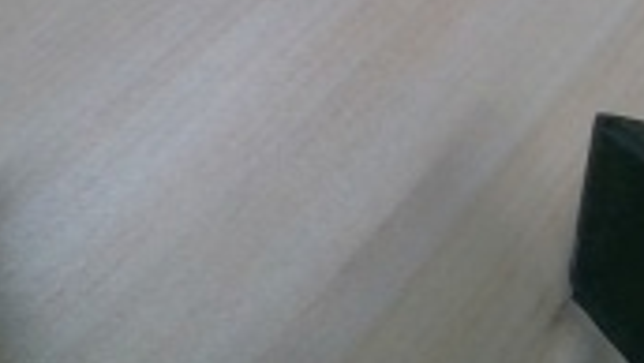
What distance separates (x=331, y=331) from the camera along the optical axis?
0.108 meters

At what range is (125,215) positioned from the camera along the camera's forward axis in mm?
107

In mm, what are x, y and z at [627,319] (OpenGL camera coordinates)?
(31, -14, -92)

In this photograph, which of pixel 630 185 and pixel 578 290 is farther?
pixel 578 290

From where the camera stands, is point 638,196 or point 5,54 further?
point 5,54

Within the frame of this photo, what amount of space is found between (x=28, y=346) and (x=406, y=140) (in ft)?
0.192

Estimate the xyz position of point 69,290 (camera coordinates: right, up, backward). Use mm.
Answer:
(-32, -14, -102)

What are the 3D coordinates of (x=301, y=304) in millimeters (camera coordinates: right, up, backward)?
(-3, -16, -108)

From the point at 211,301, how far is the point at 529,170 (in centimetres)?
4.9

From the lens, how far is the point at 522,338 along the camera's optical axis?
11.3 centimetres

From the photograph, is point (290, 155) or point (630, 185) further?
point (290, 155)

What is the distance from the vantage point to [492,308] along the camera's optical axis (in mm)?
113

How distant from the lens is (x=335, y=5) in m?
0.124

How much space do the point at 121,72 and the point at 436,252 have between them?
0.164ft

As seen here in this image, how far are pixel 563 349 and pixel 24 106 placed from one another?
79 millimetres

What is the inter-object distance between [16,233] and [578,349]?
7.5cm

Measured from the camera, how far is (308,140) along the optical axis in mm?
116

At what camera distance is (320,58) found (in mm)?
121

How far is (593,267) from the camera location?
9.8cm

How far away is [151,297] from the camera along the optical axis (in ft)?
0.341
